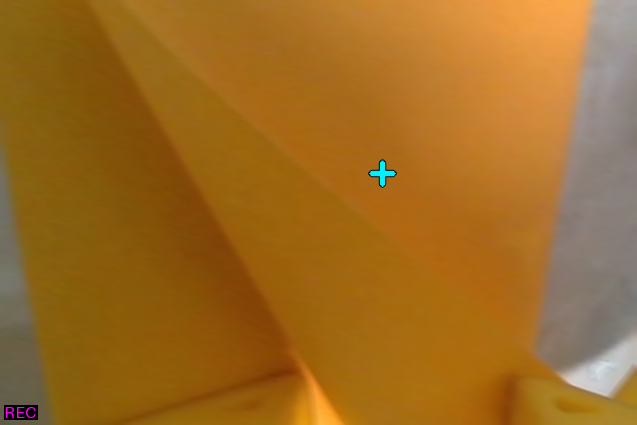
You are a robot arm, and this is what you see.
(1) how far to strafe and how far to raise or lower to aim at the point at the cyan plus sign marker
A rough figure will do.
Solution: left by 0.00 m / up by 0.04 m
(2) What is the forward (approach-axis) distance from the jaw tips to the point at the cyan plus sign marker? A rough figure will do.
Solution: 0.01 m
